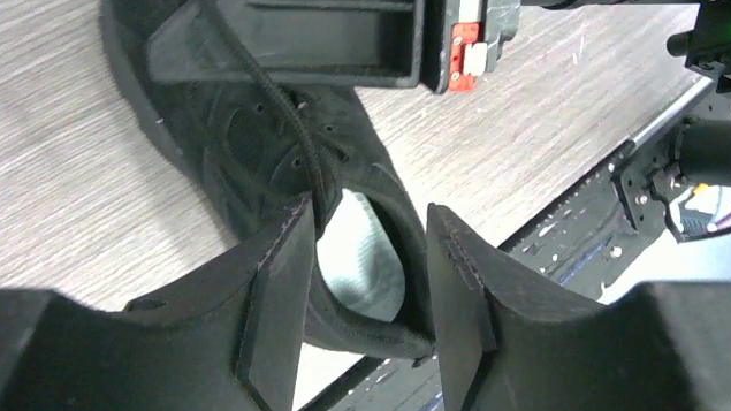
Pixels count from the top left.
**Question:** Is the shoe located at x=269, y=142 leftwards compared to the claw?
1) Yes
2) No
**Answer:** 1

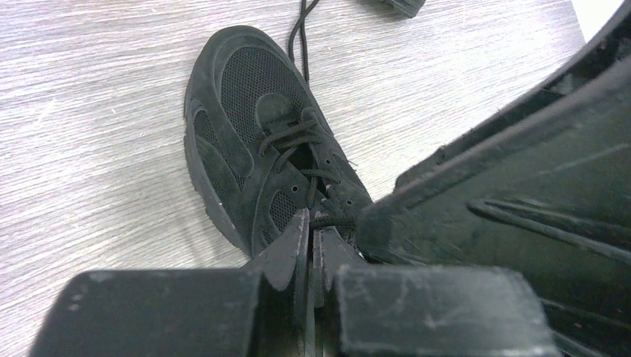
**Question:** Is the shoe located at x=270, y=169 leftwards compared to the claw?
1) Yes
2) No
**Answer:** 1

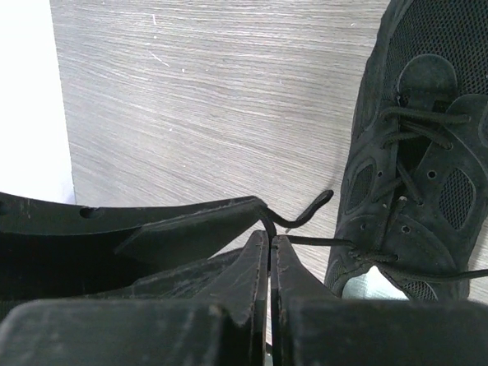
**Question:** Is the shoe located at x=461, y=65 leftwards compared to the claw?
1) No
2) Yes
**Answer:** 1

